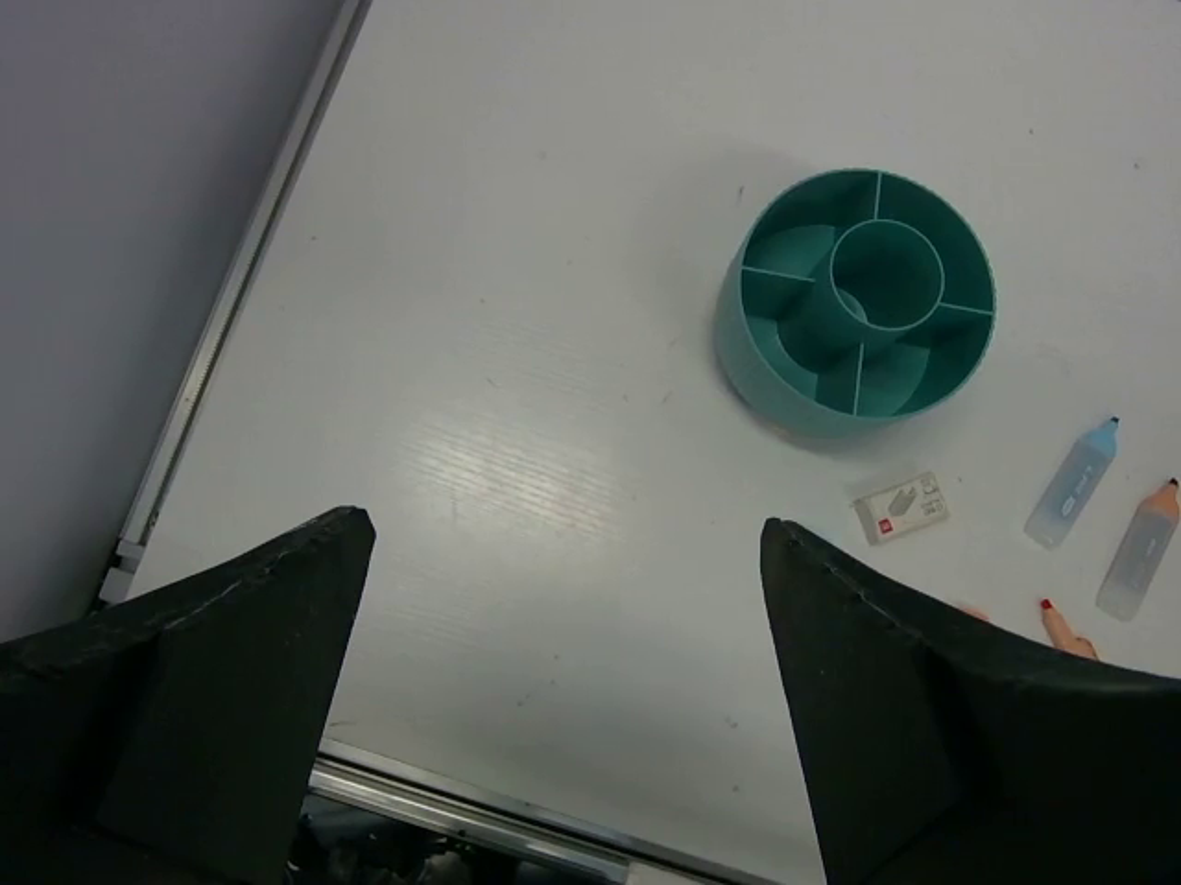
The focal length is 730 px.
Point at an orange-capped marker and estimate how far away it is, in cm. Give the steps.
Pixel: (1139, 548)
Endpoints: (1111, 614), (1175, 477)
Apparent span = sqrt((1175 - 1111)**2 + (614 - 477)**2) = 151 px
Actual span ~ 10.5 cm
Depth = focal length * actual span / apparent span = 730 * 10.5 / 151 = 50.8 cm
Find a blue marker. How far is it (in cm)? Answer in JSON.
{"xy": [1076, 483], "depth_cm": 48.0}
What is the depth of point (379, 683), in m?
0.45
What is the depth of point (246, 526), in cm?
46.2
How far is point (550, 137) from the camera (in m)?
0.51
